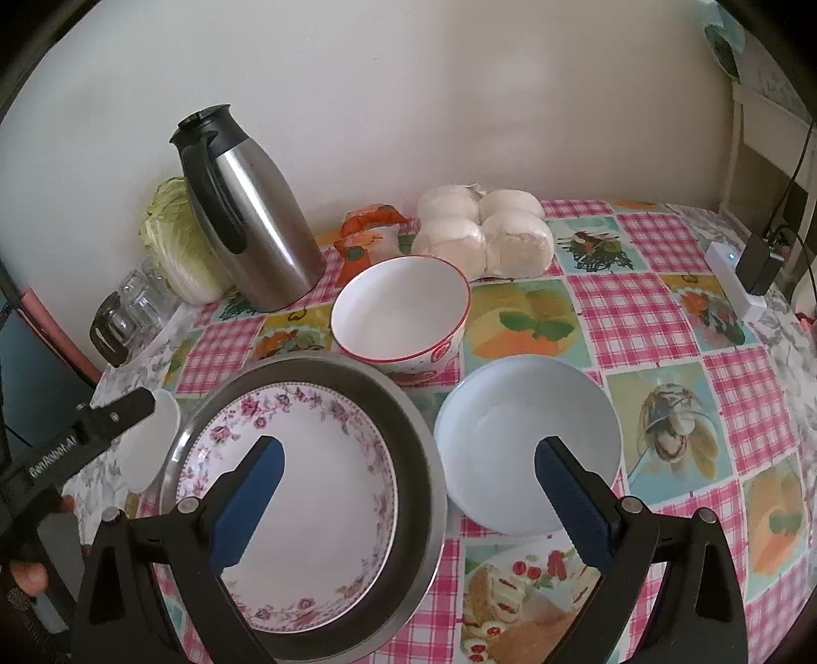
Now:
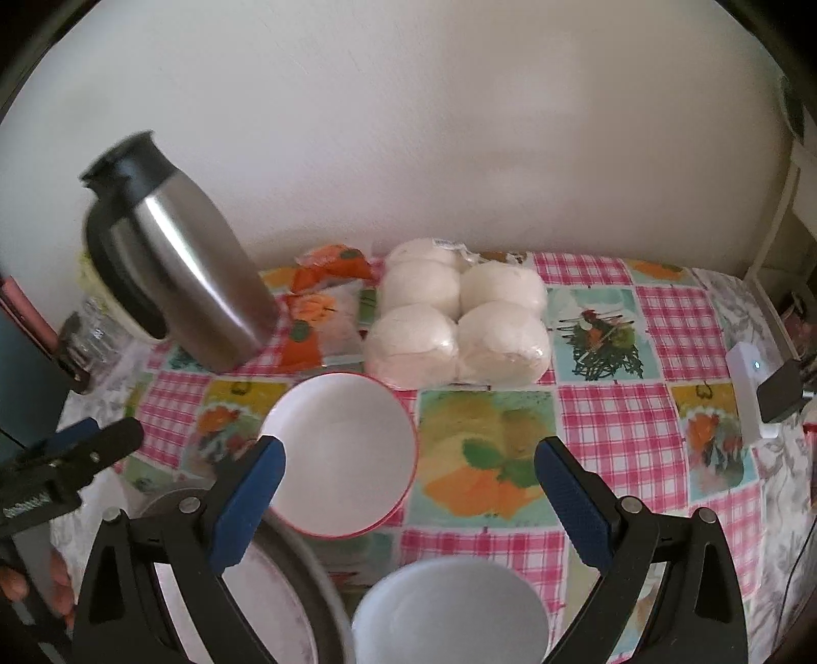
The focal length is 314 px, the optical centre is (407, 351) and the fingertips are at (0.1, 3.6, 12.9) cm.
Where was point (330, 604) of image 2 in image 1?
[407, 416]
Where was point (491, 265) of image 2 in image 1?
[500, 190]
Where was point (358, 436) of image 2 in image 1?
[417, 306]
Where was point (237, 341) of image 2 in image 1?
[292, 281]
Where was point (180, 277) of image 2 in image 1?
[251, 218]
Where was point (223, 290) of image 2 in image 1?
[284, 233]
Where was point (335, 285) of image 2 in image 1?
[377, 226]
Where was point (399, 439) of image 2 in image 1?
[453, 288]
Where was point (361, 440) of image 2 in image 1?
[420, 308]
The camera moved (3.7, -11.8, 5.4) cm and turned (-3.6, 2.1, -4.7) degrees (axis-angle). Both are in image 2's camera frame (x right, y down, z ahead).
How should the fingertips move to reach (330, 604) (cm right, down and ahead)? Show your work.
Same point in image 1: (407, 416)
Lens distortion: too large to triangulate
Depth by eye ≈ 13.5 cm
Right of the camera ≈ -4.5 cm
Down from the camera ≈ 14.8 cm
From the fingertips = (right, down, depth) − fingertips = (-4.5, 14.8, 13.5) − (0.1, 3.6, 12.9) = (-4.6, 11.2, 0.6) cm
Between the fingers? no
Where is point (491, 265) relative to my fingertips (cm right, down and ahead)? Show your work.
Same point in image 1: (500, 190)
Lens distortion: too large to triangulate
Depth by eye ≈ 24.3 cm
Right of the camera ≈ 6.9 cm
Down from the camera ≈ -7.0 cm
From the fingertips = (right, down, depth) − fingertips = (6.9, -7.0, 24.3) − (0.1, 3.6, 12.9) = (6.8, -10.6, 11.4) cm
Between the fingers? no
